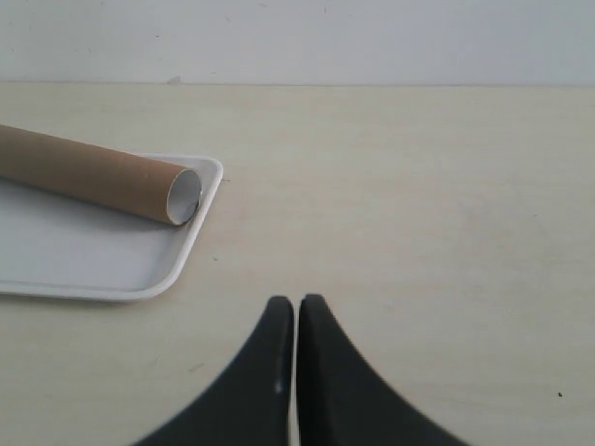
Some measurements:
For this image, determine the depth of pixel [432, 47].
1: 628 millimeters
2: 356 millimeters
1: 628 millimeters
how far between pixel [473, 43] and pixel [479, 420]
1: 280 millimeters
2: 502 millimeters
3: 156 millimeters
2: 502 millimeters
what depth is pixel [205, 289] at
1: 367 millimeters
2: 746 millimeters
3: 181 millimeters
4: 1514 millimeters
1: 367 millimeters
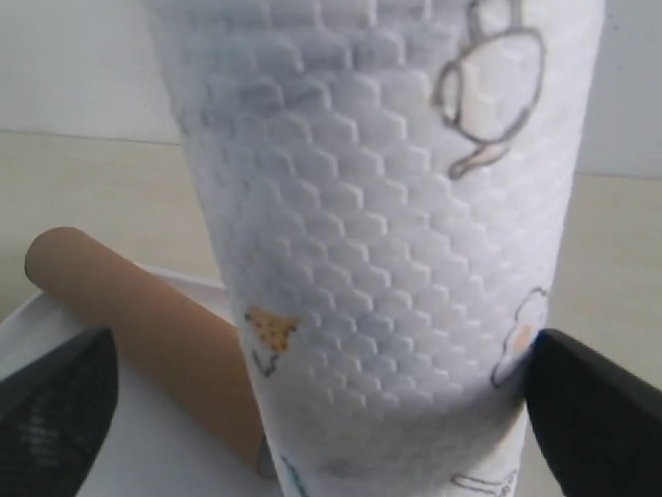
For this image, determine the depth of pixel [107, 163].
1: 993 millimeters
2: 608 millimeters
2: 608 millimeters
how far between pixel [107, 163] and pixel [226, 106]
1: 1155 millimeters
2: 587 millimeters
2: 587 millimeters
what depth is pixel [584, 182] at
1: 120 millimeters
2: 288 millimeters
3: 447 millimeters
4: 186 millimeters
3: 447 millimeters
